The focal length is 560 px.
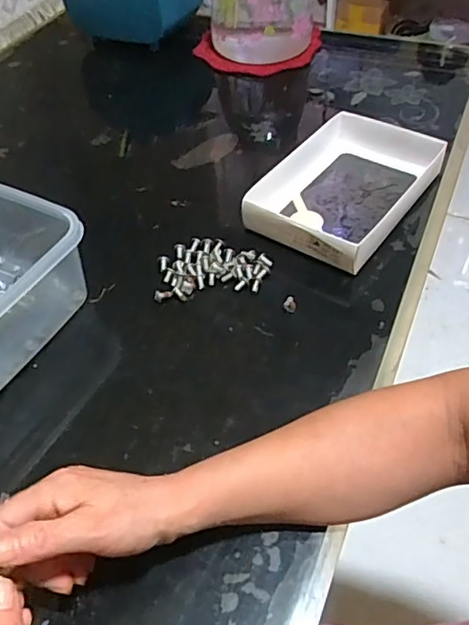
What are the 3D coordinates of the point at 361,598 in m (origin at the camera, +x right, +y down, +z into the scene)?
(0.171, 0.385, 0.763)

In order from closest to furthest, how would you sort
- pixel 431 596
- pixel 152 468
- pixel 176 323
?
pixel 152 468 → pixel 176 323 → pixel 431 596

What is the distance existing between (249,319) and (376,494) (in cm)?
19.5

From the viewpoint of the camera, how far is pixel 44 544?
304 mm

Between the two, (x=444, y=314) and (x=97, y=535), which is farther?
(x=444, y=314)

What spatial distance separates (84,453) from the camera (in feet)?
1.39

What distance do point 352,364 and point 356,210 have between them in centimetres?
20.3

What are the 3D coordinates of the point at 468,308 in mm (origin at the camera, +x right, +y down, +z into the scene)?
(447, -7, 1064)

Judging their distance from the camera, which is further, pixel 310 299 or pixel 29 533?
pixel 310 299

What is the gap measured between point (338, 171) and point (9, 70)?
52.5cm

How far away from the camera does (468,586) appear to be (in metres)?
0.77

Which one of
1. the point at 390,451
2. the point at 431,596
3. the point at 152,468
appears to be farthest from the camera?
the point at 431,596

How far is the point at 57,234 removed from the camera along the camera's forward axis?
0.59 m

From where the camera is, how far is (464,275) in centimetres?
111.2

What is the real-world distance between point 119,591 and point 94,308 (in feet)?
0.82

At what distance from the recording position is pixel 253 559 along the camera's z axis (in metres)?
0.37

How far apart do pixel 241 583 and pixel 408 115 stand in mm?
615

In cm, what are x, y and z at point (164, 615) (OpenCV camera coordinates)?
(-4.4, 19.0, 35.5)

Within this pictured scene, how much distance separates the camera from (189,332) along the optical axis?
19.71 inches

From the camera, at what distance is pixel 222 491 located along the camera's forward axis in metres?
0.35

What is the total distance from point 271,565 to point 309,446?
83 millimetres

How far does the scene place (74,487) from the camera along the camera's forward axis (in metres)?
0.33
